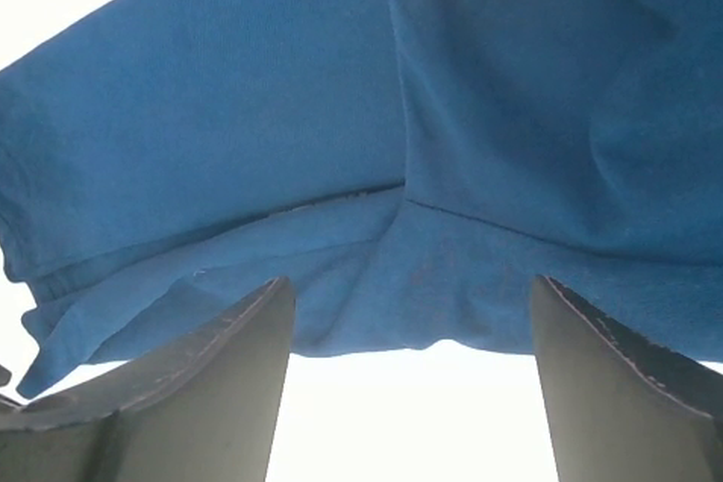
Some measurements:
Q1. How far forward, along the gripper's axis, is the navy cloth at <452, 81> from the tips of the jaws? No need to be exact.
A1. 93 mm.

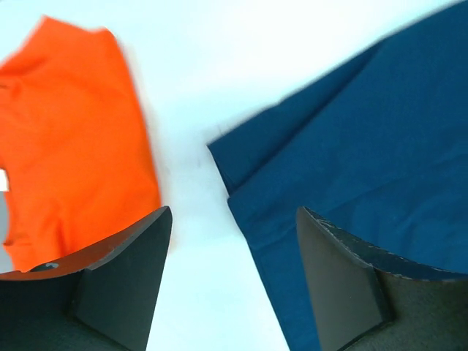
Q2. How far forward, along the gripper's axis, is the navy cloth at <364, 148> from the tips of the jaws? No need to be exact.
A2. 116 mm.

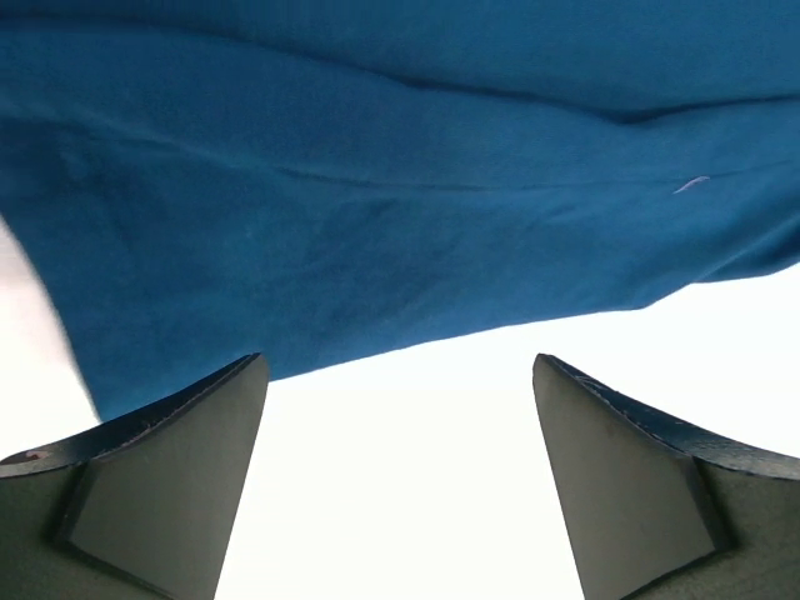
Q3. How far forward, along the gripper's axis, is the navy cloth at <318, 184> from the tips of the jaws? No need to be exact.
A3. 64 mm.

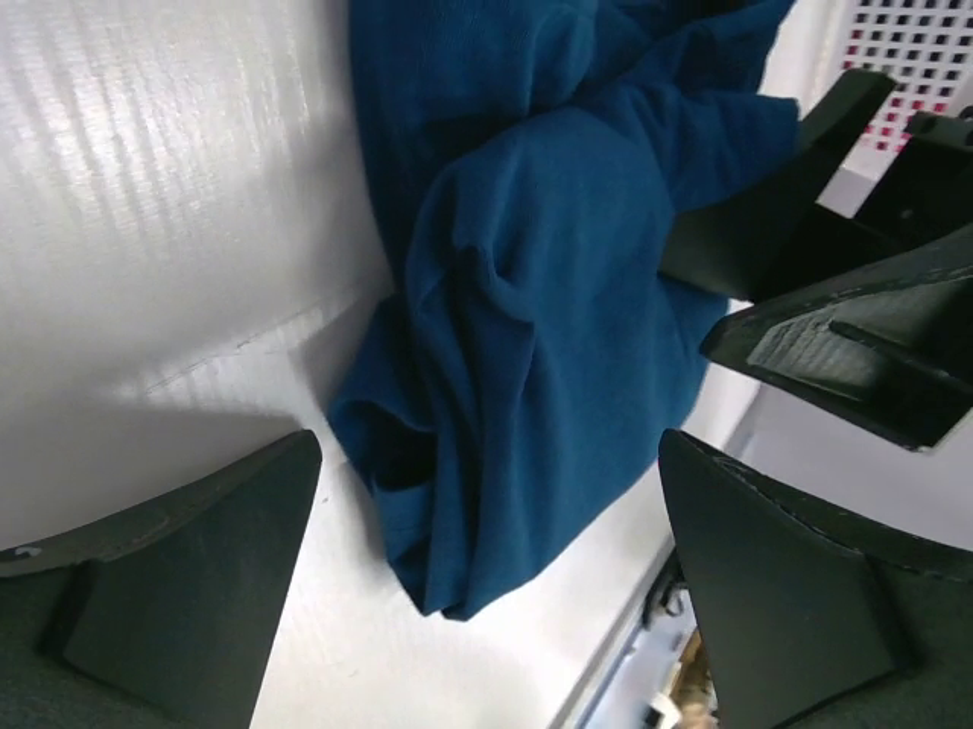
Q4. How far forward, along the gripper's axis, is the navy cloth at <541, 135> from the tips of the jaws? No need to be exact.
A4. 48 mm.

